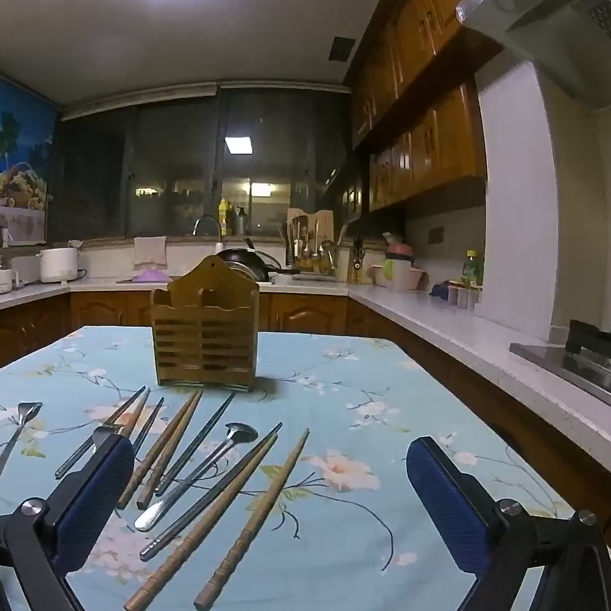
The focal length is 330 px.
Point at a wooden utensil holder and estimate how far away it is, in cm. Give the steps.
Pixel: (204, 340)
Edge pixels: (150, 319), (258, 322)
Span in the image = √((258 - 150)² + (322 - 319)²) = 108 px
Actual span ≈ 15.1 cm
Distance from the camera = focal length · actual span / span in the image = 330 · 15.1 / 108 = 46.1 cm
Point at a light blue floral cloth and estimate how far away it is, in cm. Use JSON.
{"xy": [368, 403], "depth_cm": 41.5}
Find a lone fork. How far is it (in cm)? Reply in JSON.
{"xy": [15, 441], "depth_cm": 26.6}
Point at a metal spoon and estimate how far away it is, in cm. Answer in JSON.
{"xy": [198, 473], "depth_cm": 26.8}
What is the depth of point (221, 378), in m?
0.454
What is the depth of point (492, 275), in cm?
81.9
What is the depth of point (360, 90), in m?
1.532
